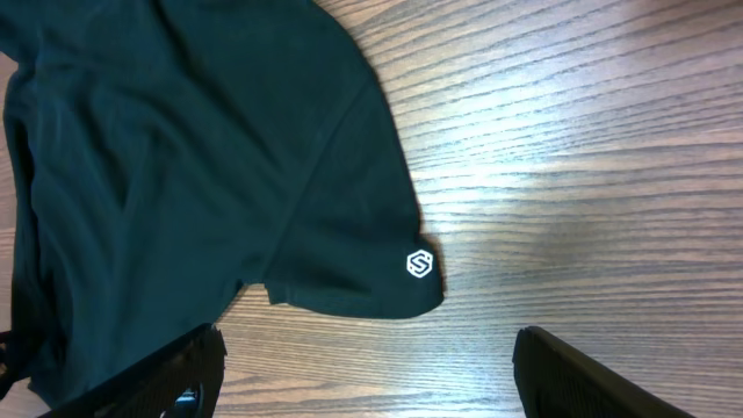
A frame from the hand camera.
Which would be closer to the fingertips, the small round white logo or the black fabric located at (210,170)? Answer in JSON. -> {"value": "small round white logo"}
